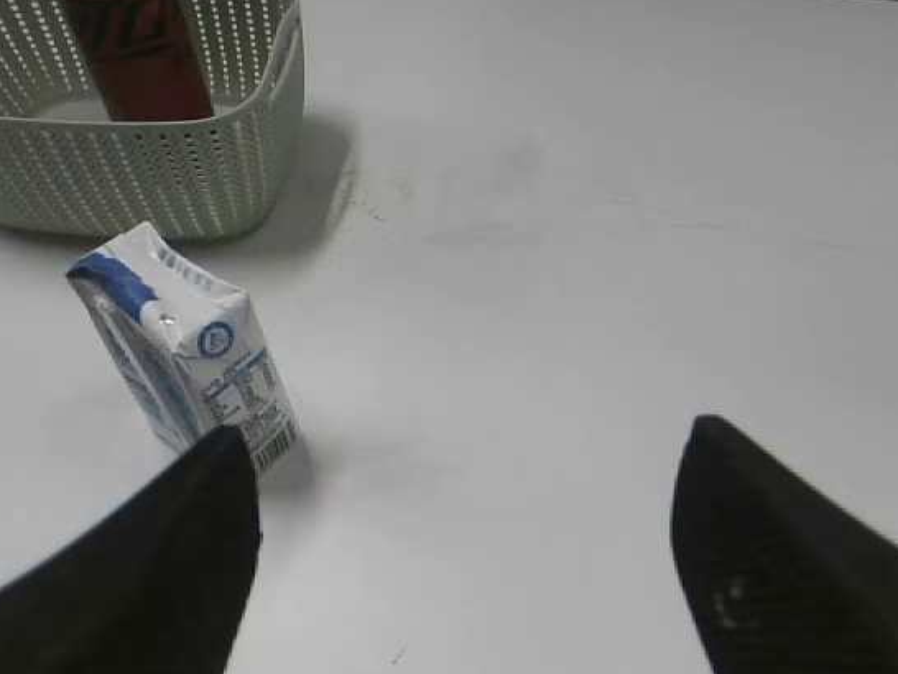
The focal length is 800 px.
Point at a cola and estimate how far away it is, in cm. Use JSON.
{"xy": [137, 46], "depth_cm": 40.2}
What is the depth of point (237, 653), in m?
0.306
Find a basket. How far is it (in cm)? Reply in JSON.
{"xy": [147, 178], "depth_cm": 38.7}
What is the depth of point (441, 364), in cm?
39.3
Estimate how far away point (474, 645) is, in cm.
30.5
